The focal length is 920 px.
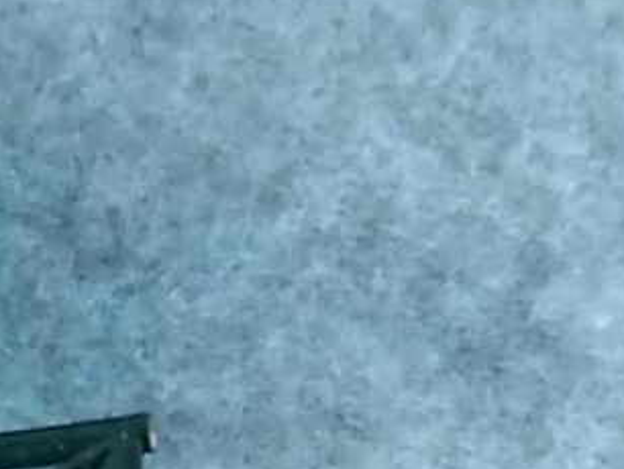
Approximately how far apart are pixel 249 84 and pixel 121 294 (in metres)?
0.034

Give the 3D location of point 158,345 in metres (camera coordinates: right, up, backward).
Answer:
(-0.021, -0.016, -0.127)

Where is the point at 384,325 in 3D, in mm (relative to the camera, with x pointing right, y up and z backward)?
(10, -13, -132)

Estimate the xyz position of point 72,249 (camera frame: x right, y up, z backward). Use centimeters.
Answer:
(-3.3, -0.2, -12.5)

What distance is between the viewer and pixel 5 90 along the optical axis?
123 millimetres

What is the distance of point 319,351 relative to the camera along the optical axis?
0.130 m

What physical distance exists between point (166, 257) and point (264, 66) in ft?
0.097

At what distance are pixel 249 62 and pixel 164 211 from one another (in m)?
0.024

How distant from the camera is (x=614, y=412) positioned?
137 mm

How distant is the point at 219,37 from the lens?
0.418 feet

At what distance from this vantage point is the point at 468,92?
0.436 ft

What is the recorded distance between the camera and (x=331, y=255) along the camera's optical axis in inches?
5.13

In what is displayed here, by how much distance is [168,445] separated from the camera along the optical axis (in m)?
0.127

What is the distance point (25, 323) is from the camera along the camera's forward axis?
0.124m

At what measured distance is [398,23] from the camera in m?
0.131

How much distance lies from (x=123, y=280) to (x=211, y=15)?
3.8cm

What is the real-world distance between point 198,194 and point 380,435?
43 millimetres

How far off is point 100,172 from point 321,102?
0.105ft
